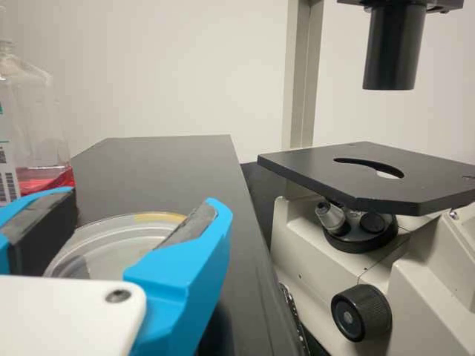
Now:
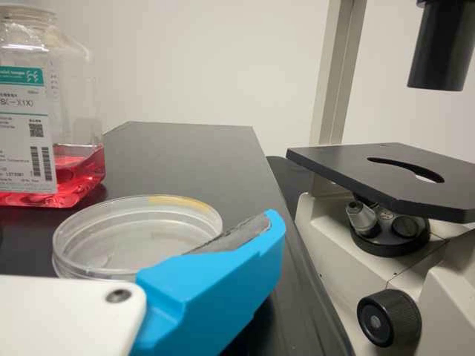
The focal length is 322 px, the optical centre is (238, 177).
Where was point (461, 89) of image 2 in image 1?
[412, 87]
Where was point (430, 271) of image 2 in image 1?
[394, 264]
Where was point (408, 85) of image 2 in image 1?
[363, 87]
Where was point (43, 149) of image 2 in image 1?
[7, 175]
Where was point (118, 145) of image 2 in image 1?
[93, 163]
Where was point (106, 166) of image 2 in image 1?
[77, 187]
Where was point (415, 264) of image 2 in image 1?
[384, 258]
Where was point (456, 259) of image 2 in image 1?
[419, 250]
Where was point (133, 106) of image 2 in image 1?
[113, 122]
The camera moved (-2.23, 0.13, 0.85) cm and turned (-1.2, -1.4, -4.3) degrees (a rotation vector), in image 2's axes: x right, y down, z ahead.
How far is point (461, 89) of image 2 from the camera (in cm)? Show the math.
Same point in image 1: (412, 87)
Lens distortion: small
Corrected for the turn = (412, 87) rotated by (1.2, 1.4, 4.3) degrees = (430, 92)
Disparity in x = 430 − 461 = -31 px
Pixels from centre = 430 − 238 = 192 px
Depth = (focal length × move right − pixels from centre × move ahead) / disparity = (322 × (-2.23) − 192 × 0.85) / (-31) = (-718.06 − 163.2) / (-31) = -881.26 / (-31) = 28.4 cm
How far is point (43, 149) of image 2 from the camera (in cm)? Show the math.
Same point in image 1: (7, 175)
Lens distortion: small
Corrected for the turn = (7, 175) rotated by (1.2, 1.4, 4.3) degrees = (20, 152)
Disparity in x = 20 − 43 = -23 px
Pixels from centre = 20 − 238 = -218 px
Depth = (focal length × move right − pixels from centre × move ahead) / disparity = (322 × (-2.23) − (-218) × 0.85) / (-23) = (-718.06 − (-185.3)) / (-23) = -532.76 / (-23) = 23.2 cm
